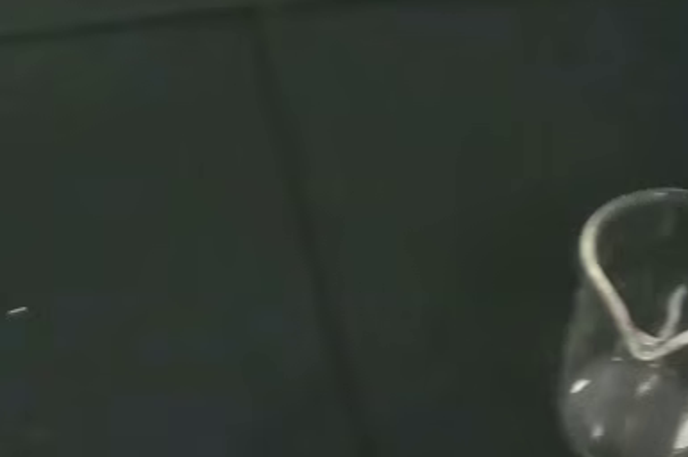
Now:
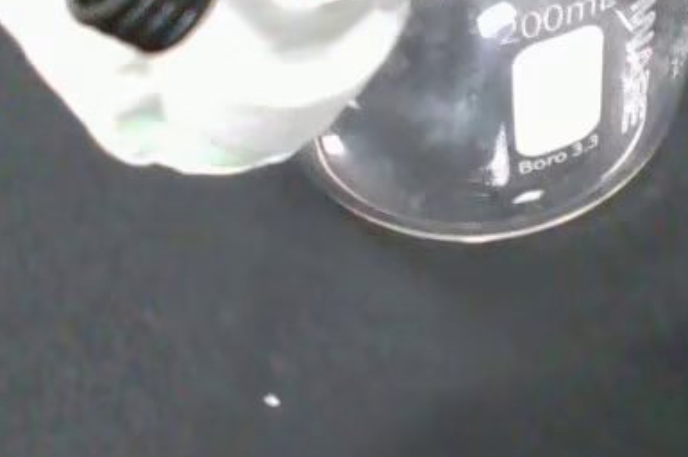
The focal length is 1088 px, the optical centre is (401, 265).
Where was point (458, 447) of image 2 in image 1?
out of view
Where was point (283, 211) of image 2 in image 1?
[553, 421]
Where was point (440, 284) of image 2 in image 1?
out of view
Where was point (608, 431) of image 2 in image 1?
out of view
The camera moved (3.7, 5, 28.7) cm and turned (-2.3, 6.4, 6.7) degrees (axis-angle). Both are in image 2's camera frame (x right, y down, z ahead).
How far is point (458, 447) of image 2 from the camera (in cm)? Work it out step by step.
Match in image 1: out of view, so can't triangulate
Depth by eye ≈ 14.8 cm
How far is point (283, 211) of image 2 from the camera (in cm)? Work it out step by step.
Match in image 1: (553, 421)
Lens distortion: small
Without the rotation = (553, 421) rotated by (2.3, -6.4, -6.7) degrees = (445, 364)
Shift in x = 445 - 283 = 162 px
Pixels from centre = 445 - 401 = 44 px
Depth = (focal length × move right - pixels from centre × move ahead) / shift = (1088 × 3.7 - 44 × 28.7) / 162 = (4025.6 - 1262.8) / 162 = 2762.8 / 162 = 17.1 cm
